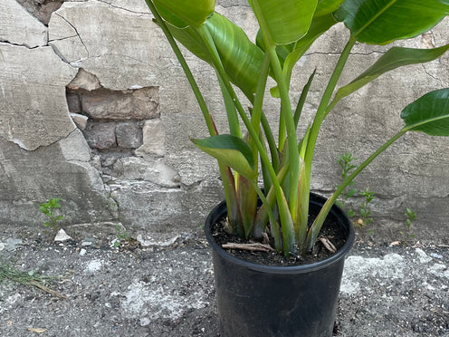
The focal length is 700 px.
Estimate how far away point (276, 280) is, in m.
1.30
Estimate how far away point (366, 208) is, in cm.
187.2
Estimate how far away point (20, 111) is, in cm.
179.0
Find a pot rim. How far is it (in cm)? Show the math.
Location: (281, 268)
Endpoints: (207, 241), (352, 246)
Size in the image = sqrt((352 - 207)^2 + (246 - 241)^2) = 145 px
Actual size ≈ 27.3 cm
Distance from the camera = focal length * actual size / size in the image = 700 * 27.3 / 145 = 131.8 cm
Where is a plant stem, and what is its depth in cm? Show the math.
Location: (289, 129)
Endpoints: (272, 46), (294, 215)
Size in the image = sqrt((294 - 272)^2 + (215 - 46)^2) = 170 px
Actual size ≈ 30.2 cm
Distance from the camera = focal length * actual size / size in the image = 700 * 30.2 / 170 = 124.4 cm
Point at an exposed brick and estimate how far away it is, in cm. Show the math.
Location: (121, 103)
Endpoints: (81, 104), (157, 103)
Size in the image = sqrt((157 - 81)^2 + (104 - 103)^2) = 76 px
Actual size ≈ 19.7 cm
Distance from the camera = focal length * actual size / size in the image = 700 * 19.7 / 76 = 181.4 cm
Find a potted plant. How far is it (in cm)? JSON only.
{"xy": [259, 72], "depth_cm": 131.7}
